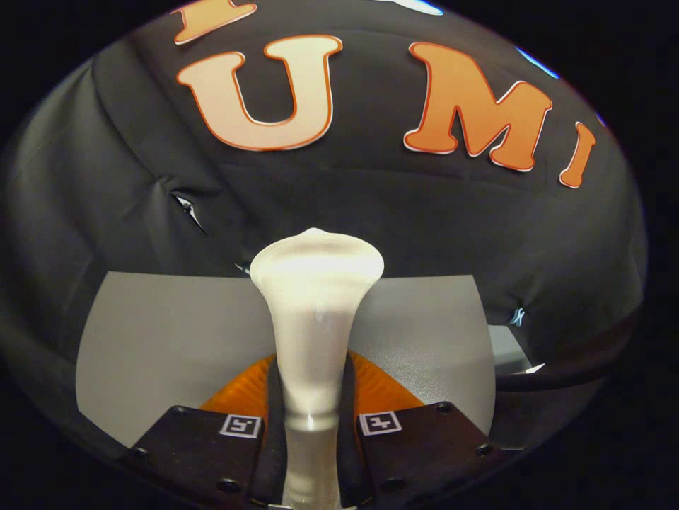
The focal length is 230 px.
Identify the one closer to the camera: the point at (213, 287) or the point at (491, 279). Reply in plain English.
Of the point at (213, 287) and the point at (491, 279), the one in front from the camera's view is the point at (213, 287).
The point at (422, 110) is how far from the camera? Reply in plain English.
In camera coordinates, the point at (422, 110) has a depth of 37.9 cm.
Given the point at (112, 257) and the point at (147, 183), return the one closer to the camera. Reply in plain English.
Between the point at (147, 183) and the point at (112, 257), the nearer to the camera turns out to be the point at (112, 257).
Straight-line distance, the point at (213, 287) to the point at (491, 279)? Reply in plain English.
The actual distance between the point at (213, 287) and the point at (491, 279) is close to 84.0 cm.
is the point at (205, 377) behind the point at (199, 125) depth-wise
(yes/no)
No
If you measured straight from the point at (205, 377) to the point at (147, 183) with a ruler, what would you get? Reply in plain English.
distance from the point at (205, 377) to the point at (147, 183) is roughly 70.2 cm
